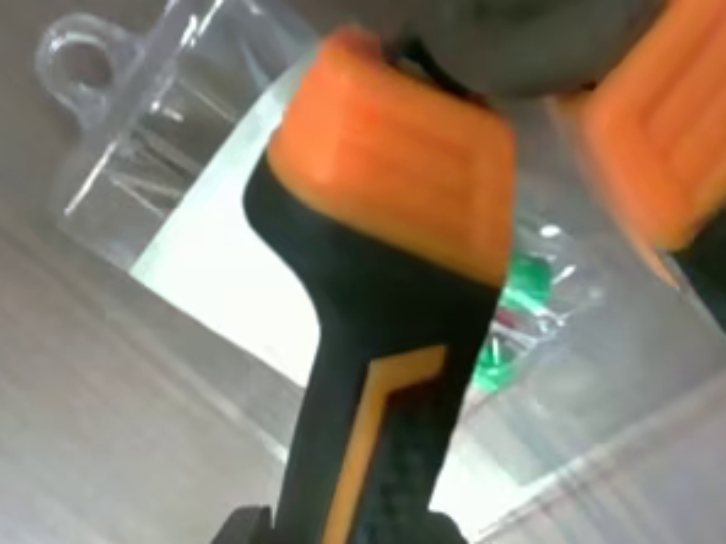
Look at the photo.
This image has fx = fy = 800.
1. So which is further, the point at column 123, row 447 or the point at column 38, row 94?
point at column 123, row 447
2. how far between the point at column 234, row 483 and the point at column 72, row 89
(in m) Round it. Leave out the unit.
0.13
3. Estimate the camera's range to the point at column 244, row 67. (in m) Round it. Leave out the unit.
0.19
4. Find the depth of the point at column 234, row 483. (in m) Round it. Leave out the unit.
0.25
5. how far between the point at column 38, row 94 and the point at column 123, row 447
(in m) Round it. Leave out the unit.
0.11
